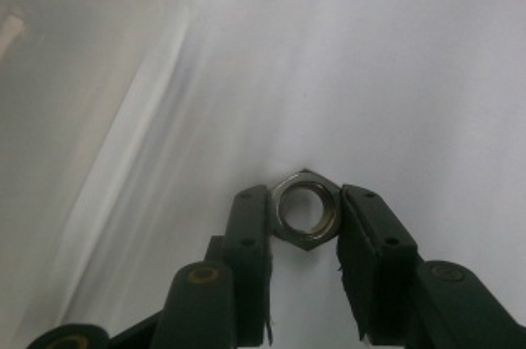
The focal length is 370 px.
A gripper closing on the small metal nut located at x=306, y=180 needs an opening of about 2 centimeters.
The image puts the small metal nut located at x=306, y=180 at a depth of 9 centimeters.
